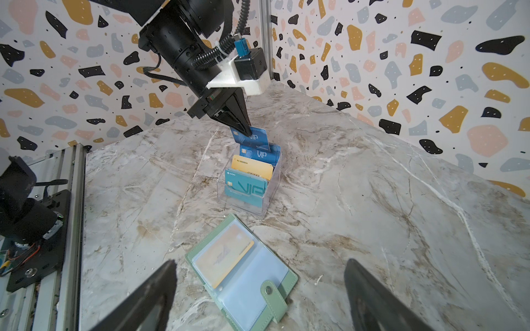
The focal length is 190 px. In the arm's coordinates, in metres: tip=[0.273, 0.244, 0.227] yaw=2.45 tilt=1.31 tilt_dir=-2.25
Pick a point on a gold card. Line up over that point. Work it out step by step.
Gold card: pixel (216, 262)
Where the gripper would land: below the picture
Error right in the picture ≈ -0.082 m
Error up in the picture ≈ 0.087 m
Picture right, in the arm's axes = (cos(yaw), sin(yaw)) = (cos(2.45), sin(2.45)) = (-0.770, 0.638)
Picture up, in the arm's axes = (-sin(yaw), cos(yaw)) = (-0.638, -0.770)
Move = error right * picture right + error up * picture up = -0.082 * (-0.770, 0.638) + 0.087 * (-0.638, -0.770) = (0.008, -0.119) m
New position = tip + move = (0.273, 0.244) + (0.008, -0.119) = (0.281, 0.125) m
Length of the move = sqrt(0.008^2 + (-0.119)^2) = 0.119 m
Lined up already (within 0.02 m)? 0.119 >= 0.02, so no
